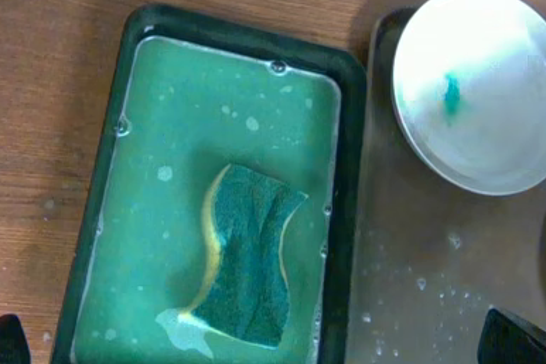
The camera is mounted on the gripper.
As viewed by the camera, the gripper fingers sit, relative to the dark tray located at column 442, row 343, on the left.
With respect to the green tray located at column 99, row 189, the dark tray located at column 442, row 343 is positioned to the right in the frame.
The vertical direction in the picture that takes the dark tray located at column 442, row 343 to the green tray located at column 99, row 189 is up.
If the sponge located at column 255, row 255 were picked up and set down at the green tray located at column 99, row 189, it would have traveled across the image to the left.
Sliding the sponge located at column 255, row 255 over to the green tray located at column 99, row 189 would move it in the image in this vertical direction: up.
